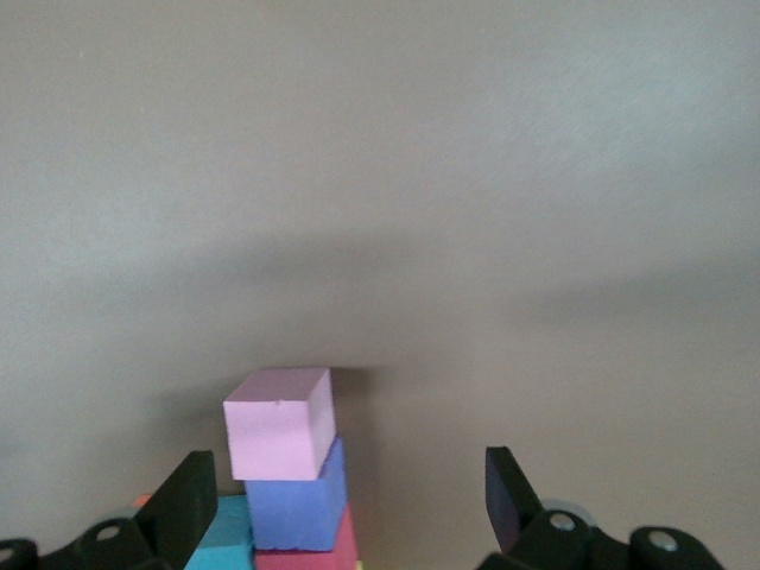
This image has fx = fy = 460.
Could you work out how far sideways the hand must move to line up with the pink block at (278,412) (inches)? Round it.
About 2 inches left, I think.
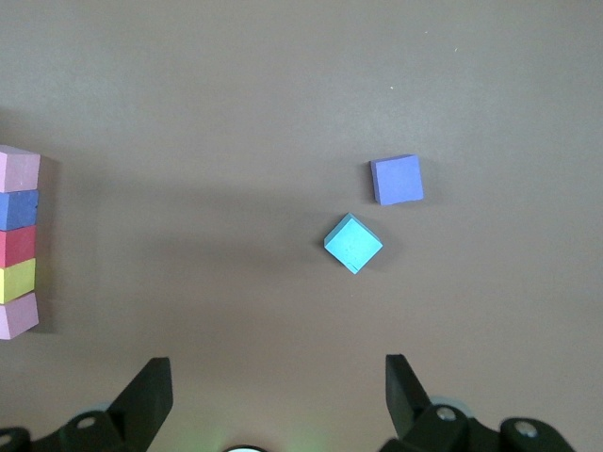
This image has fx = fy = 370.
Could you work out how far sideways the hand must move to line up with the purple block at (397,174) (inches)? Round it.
About 6 inches right, I think.
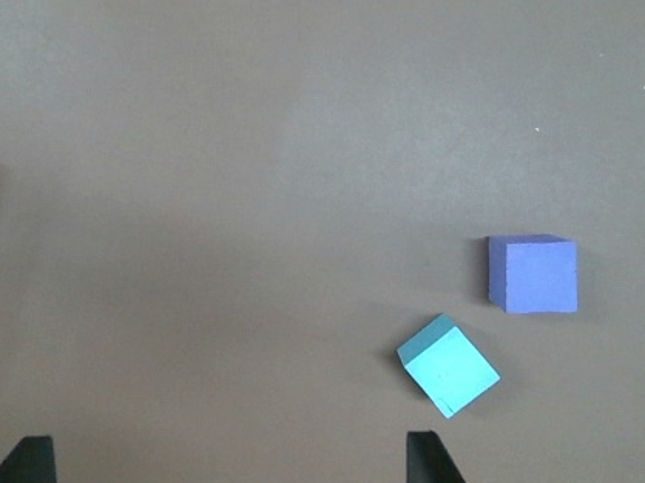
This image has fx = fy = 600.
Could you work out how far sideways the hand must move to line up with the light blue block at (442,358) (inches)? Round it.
About 6 inches right, I think.
